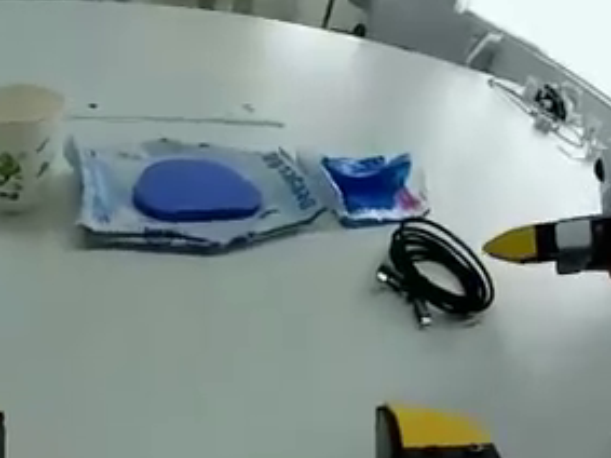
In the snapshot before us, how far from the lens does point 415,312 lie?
36.0cm

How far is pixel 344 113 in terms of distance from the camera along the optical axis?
0.667 meters

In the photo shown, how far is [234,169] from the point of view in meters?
0.414

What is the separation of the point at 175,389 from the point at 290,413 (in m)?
0.068

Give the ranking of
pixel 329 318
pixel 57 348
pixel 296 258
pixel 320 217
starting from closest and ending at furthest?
pixel 57 348 < pixel 329 318 < pixel 296 258 < pixel 320 217

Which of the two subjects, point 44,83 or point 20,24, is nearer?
point 44,83

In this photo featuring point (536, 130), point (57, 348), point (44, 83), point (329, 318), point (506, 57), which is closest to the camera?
point (57, 348)

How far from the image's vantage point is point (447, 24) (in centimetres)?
258.3

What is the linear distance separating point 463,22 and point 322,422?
2.796m

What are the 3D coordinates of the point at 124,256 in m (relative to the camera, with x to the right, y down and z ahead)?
(-0.125, 0.019, 0.299)

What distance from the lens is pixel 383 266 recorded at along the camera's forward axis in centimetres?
38.6

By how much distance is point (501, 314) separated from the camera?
1.312ft

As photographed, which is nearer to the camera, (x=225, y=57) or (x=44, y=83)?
(x=44, y=83)

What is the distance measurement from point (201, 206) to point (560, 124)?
1459 mm

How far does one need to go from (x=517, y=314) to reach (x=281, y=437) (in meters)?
0.283

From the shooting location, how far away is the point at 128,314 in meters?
0.263

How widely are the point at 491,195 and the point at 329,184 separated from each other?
313 mm

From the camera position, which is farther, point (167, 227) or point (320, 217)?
point (320, 217)

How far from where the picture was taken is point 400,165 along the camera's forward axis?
0.494 metres

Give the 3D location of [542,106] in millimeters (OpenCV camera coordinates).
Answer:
(935, -438, 1532)

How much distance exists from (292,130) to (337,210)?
17.4 cm

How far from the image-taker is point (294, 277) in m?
0.344

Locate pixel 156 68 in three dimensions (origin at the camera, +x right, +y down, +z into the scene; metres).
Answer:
(-0.204, -0.230, 0.592)
